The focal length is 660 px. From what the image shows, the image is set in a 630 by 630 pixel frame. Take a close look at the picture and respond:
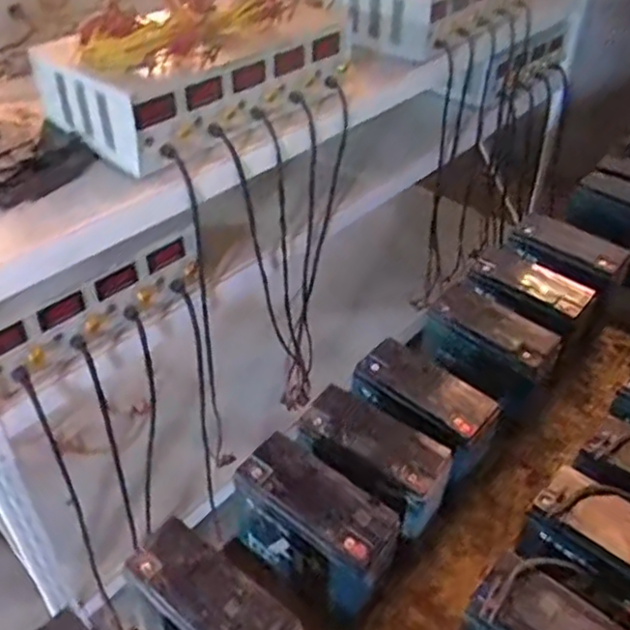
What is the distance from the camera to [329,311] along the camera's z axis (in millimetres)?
1824

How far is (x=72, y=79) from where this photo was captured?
1.024 metres

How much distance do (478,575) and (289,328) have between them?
27.00 inches

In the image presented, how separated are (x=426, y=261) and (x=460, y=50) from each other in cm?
56.6

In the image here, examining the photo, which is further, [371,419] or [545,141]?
[545,141]

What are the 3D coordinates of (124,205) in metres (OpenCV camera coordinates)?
(-0.300, -0.173, 1.035)

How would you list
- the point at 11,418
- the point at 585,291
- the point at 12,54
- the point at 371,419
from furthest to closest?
1. the point at 12,54
2. the point at 11,418
3. the point at 585,291
4. the point at 371,419

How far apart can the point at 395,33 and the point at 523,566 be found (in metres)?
1.110

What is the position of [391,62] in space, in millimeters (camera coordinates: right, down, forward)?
(170, -560, 1453)

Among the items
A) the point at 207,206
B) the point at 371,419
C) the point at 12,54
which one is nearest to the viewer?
the point at 371,419

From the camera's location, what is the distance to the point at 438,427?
2.713 ft

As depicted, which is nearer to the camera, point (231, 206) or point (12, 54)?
point (231, 206)

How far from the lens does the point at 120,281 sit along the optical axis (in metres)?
1.079

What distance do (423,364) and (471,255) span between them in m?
1.217

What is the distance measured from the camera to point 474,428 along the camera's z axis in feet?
2.635

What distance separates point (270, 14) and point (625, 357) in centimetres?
84.8

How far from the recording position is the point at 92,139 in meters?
1.078

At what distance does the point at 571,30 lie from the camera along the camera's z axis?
164.9 cm

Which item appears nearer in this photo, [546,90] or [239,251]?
[239,251]

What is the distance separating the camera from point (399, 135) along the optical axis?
162.8cm

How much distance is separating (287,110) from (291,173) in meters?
0.116

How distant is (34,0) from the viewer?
1.569m

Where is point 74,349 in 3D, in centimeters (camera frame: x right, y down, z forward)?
(-37.5, 5.3, 103.4)
